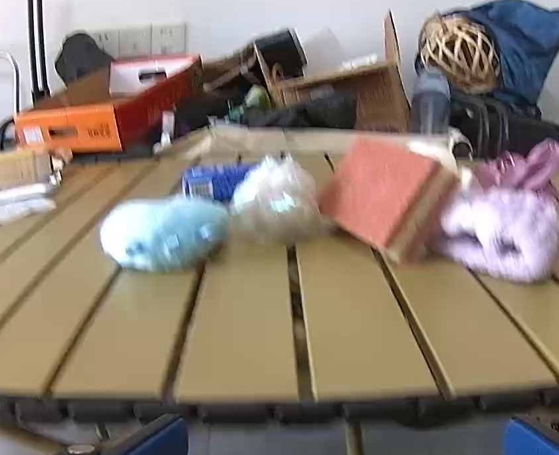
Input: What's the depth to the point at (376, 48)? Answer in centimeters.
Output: 120.1
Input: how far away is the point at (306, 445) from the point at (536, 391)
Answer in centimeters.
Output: 71.0
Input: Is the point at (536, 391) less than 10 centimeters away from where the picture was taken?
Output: no
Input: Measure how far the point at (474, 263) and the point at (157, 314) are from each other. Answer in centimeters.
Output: 20.7
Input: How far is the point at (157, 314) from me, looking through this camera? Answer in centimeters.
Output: 27.3
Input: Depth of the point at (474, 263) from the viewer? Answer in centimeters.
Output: 31.6
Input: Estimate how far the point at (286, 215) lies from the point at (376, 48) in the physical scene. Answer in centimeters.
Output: 98.4
